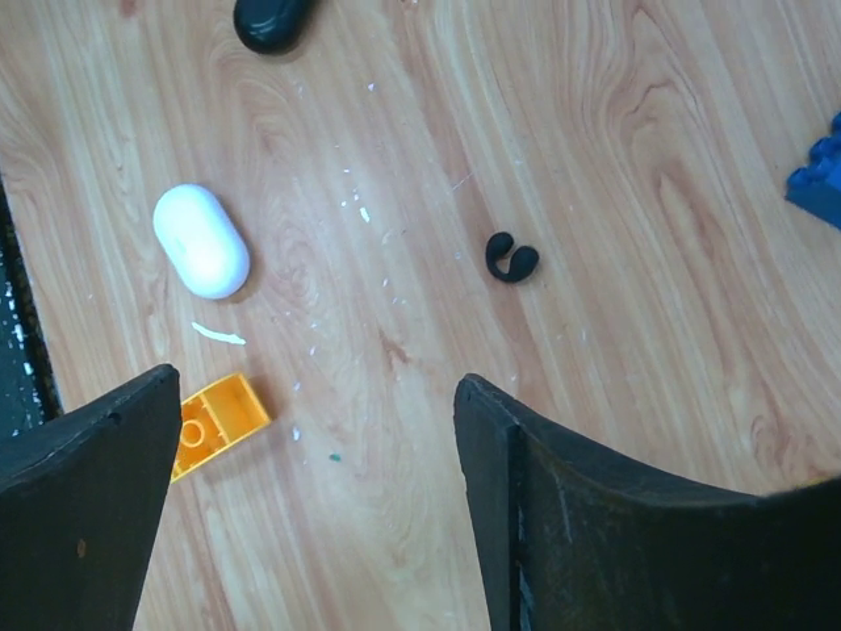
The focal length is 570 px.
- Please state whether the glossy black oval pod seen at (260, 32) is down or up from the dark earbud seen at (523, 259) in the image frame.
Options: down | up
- up
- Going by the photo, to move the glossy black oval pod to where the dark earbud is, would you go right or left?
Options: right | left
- right
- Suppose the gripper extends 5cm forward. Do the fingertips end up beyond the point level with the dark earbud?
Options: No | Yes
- No
